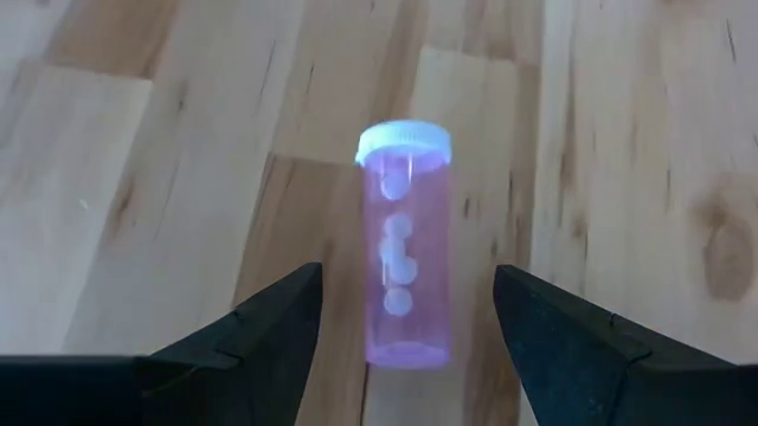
40 millimetres of clearance, enough for the pink bottle @ column 404, row 155? Write 1 for yes and 0 for no.
1
Give an estimate of the overall length of the pink bottle @ column 404, row 155.
69 millimetres
What's the range from the camera to the pink bottle @ column 404, row 155?
111 millimetres
